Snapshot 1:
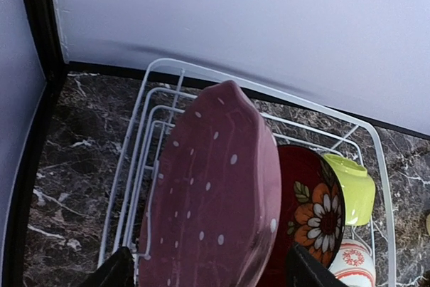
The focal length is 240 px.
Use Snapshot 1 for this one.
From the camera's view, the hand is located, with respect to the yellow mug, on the left.
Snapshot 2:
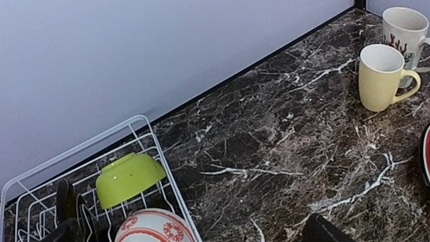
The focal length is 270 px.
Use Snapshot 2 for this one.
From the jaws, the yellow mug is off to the right as seen in the photo.
